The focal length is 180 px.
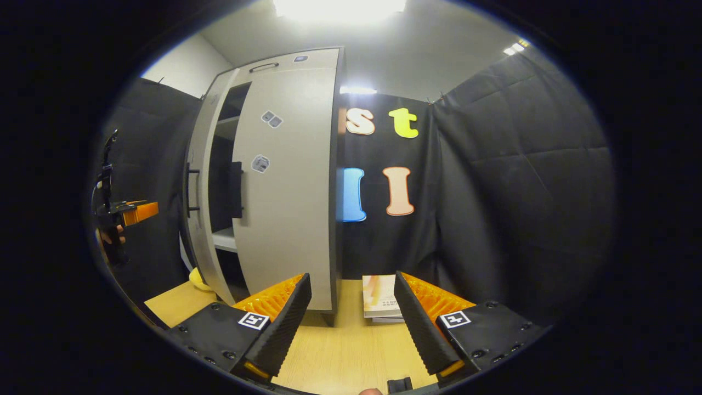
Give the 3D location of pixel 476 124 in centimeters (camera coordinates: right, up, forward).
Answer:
(66.5, 44.7, 62.9)

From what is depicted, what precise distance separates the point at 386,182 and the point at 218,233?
88.7cm

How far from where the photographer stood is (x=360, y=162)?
3.004 ft

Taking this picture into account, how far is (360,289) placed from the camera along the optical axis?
745 mm

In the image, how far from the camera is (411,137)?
39.40 inches

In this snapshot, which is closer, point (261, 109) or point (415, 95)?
point (261, 109)

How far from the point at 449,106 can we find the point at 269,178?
1134 mm

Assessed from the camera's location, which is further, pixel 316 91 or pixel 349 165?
pixel 349 165

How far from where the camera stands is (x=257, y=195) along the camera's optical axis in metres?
0.383

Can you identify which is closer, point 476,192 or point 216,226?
point 216,226

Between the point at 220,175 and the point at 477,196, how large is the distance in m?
1.231

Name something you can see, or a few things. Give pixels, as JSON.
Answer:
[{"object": "wooden table", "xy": [340, 351]}]

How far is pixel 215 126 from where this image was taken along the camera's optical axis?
1.393 ft

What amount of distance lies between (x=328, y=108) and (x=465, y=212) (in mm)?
837

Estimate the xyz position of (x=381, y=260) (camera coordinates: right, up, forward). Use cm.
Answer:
(18.8, -40.7, 93.5)

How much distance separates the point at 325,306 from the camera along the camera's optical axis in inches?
17.03

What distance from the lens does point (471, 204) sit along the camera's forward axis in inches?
28.46

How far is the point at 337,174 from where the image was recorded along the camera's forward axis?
1.376ft
